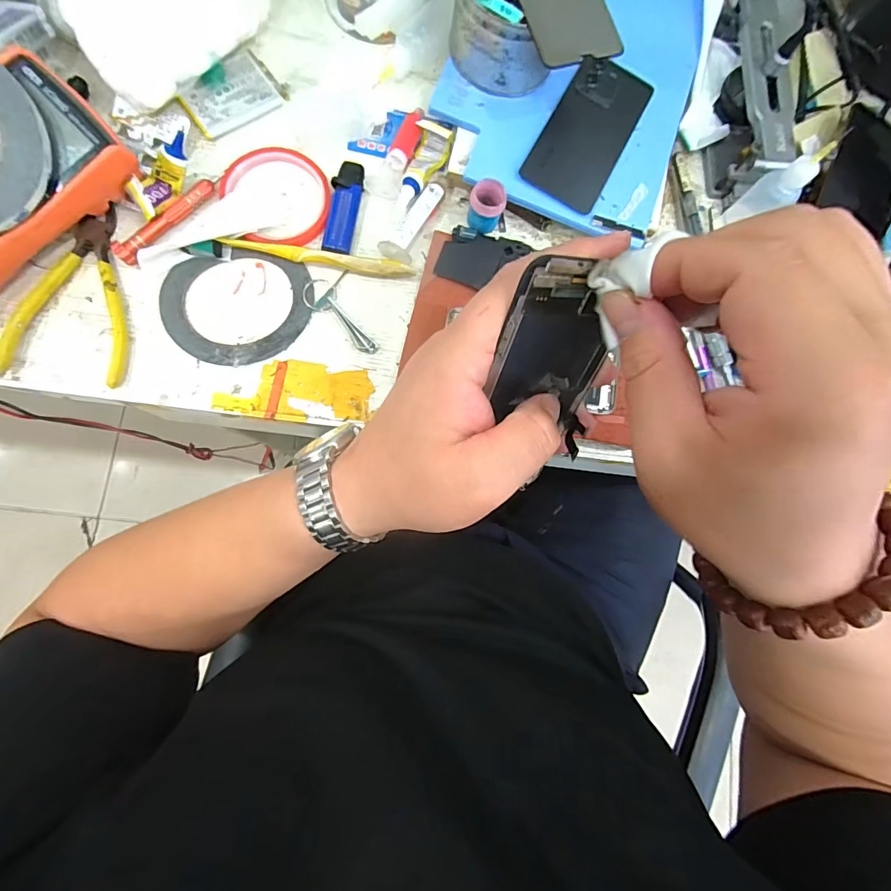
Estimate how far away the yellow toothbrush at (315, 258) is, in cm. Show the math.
Edge pixels: (220, 243), (415, 272)
Physical size across the line of sight ≈ 16.6 cm
Size in the image = √((415 − 220)² + (272 − 243)²) = 197 px
Focal length ≈ 430 px
Depth = focal length × physical size / size in the image = 430 × 16.6 / 197 = 36.2 cm
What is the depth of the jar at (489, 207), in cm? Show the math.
Edge pixels: (486, 178), (486, 235)
Physical size across the line of sight ≈ 4.9 cm
Size in the image = 235 − 178 = 57 px
Depth = focal length × physical size / size in the image = 430 × 4.9 / 57 = 37.0 cm
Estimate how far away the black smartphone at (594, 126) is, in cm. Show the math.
Edge pixels: (625, 69), (550, 197)
Physical size across the line of sight ≈ 13.5 cm
Size in the image = √((625 − 550)² + (197 − 69)²) = 148 px
Depth = focal length × physical size / size in the image = 430 × 13.5 / 148 = 39.2 cm
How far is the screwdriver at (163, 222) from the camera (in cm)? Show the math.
Edge pixels: (117, 259), (215, 187)
Physical size across the line of sight ≈ 9.9 cm
Size in the image = √((215 − 117)² + (259 − 187)²) = 122 px
Depth = focal length × physical size / size in the image = 430 × 9.9 / 122 = 34.9 cm
